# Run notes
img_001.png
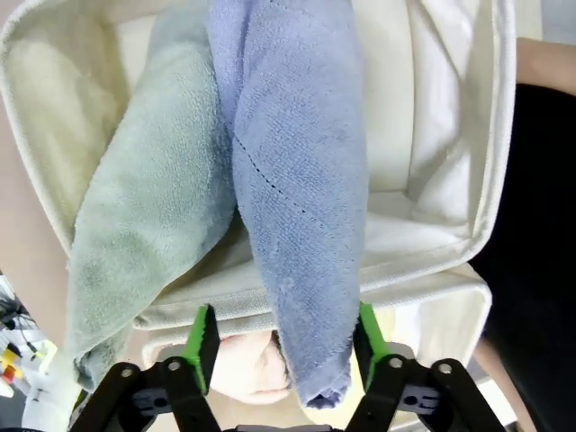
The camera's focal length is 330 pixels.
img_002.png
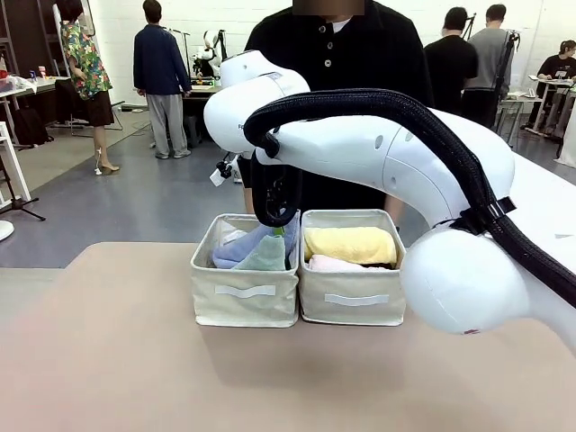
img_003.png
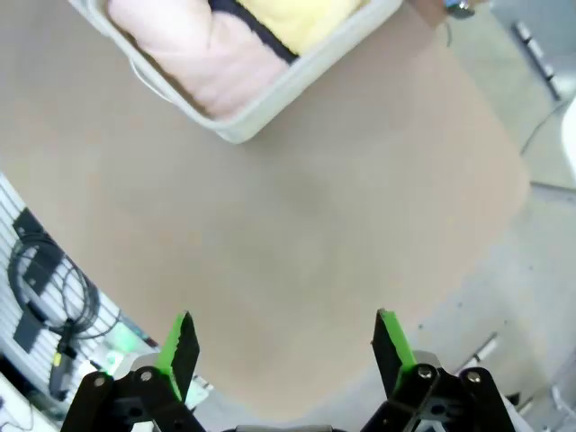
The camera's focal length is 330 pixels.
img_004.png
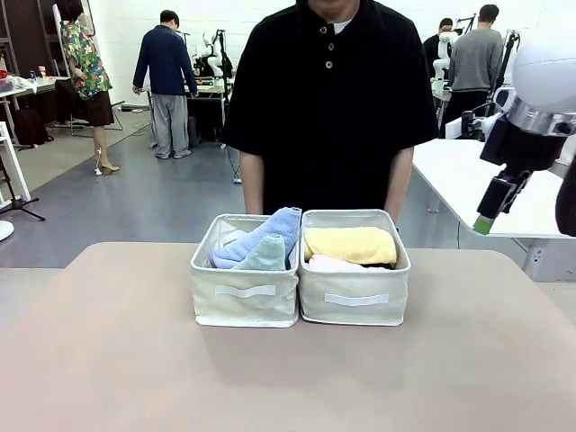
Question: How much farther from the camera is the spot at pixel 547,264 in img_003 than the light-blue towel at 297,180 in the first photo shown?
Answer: 146.5cm.

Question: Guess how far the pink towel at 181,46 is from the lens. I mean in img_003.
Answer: 26.5cm.

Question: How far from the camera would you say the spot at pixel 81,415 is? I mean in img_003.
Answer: 7.0cm.

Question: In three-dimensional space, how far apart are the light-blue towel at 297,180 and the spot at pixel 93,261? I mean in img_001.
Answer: 10.5cm.

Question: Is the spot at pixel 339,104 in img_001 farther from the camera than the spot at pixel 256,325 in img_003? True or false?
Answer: False.

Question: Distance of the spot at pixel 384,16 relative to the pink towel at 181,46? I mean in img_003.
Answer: 23.0cm.

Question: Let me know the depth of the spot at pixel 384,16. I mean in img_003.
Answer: 31.4cm.

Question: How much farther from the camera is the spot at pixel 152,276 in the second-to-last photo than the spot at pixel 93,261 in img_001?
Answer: 27.5cm.

